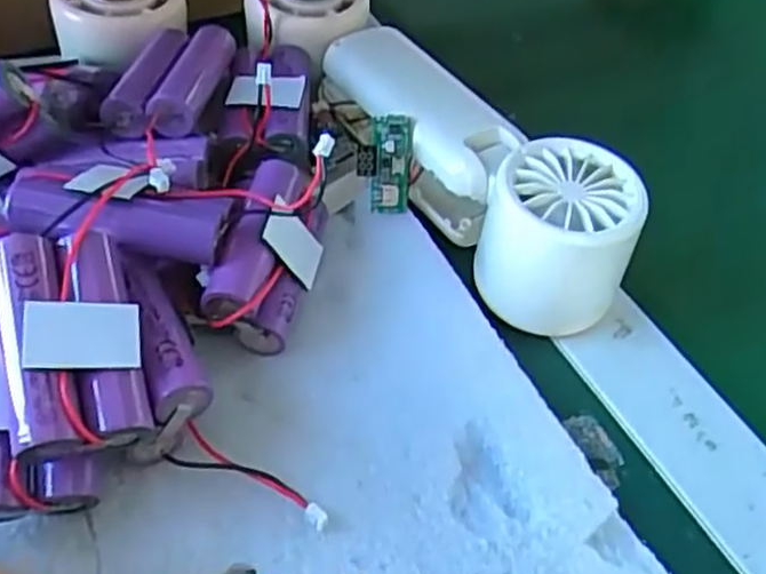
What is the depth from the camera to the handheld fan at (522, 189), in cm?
33.6
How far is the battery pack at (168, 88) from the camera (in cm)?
32.8
